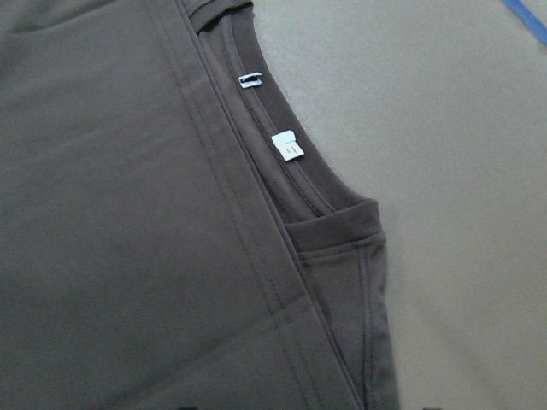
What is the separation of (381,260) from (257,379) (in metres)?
0.084

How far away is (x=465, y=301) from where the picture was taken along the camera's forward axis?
0.630ft

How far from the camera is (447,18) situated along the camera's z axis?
25.7 cm

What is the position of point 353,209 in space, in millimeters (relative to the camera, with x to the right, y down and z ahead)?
(42, 3, 209)

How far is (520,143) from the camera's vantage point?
22.0cm

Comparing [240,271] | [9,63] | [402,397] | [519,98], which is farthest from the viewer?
[9,63]

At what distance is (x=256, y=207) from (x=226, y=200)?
18 mm

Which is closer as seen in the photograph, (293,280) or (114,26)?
(293,280)

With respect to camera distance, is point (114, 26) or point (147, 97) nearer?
point (147, 97)

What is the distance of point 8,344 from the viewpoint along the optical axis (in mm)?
204

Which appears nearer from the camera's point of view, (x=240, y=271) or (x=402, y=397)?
(x=402, y=397)

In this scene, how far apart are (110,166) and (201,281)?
93mm

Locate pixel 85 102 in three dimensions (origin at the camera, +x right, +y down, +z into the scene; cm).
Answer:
(-12.4, -6.6, 25.8)

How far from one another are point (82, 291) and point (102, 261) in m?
0.018

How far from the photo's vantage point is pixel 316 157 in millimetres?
227

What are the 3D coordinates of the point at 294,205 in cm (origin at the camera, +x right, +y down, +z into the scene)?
(1.1, 0.1, 21.7)

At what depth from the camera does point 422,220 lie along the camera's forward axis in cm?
20.9

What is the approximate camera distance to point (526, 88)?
0.232 metres

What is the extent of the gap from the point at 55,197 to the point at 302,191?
14.6 centimetres

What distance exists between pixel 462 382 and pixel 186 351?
13.0cm

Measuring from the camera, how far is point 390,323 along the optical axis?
0.192 metres

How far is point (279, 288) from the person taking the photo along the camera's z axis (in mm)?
201

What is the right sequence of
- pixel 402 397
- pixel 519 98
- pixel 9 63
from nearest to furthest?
pixel 402 397 → pixel 519 98 → pixel 9 63
